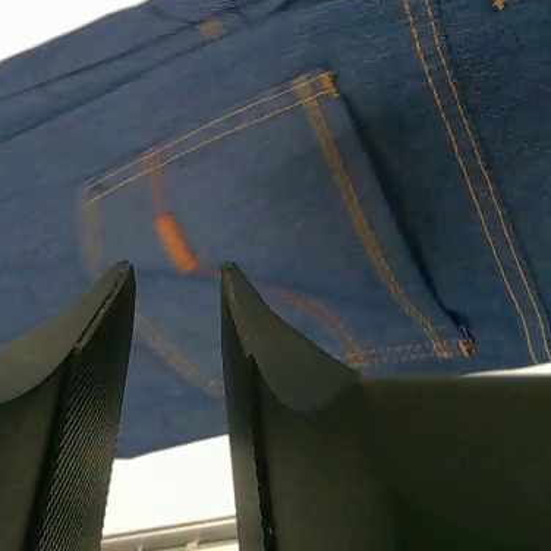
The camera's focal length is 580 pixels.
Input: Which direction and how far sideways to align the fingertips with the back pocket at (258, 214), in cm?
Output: Right: 3.1cm
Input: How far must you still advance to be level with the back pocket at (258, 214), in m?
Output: 0.072m
